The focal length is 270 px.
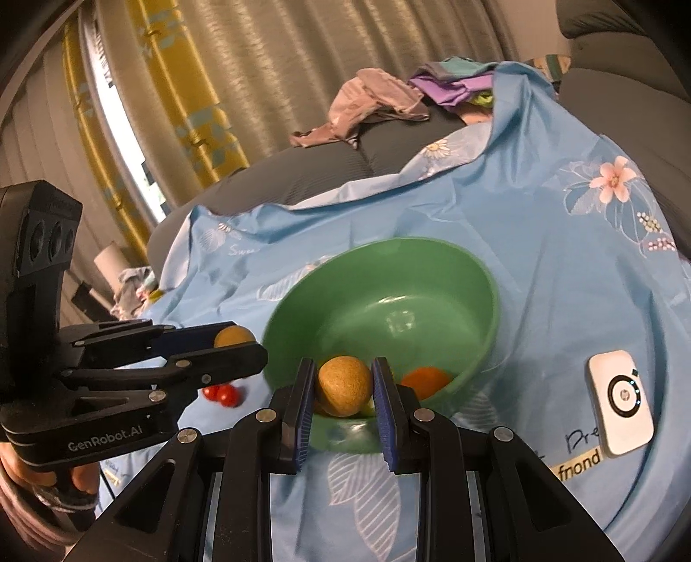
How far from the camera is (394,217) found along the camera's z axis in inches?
19.61

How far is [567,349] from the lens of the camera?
0.184m

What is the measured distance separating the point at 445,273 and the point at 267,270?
0.373m

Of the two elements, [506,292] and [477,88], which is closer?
[506,292]

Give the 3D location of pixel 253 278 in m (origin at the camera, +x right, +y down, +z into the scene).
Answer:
(-0.183, -0.036, 0.515)

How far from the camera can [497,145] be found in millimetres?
444

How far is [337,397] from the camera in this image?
103mm

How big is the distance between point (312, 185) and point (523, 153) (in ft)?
1.690

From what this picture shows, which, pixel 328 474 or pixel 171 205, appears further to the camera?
pixel 171 205

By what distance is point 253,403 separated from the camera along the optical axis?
0.907 ft

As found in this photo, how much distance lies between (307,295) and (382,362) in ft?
0.621

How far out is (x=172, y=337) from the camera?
13.2 centimetres

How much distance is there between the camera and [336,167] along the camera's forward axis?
0.606 meters

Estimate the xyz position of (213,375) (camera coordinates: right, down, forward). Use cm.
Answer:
(-6.3, 3.7, 11.2)

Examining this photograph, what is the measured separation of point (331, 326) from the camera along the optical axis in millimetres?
305

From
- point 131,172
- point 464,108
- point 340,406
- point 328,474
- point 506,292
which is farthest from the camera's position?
point 131,172

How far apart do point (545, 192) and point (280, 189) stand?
0.615m
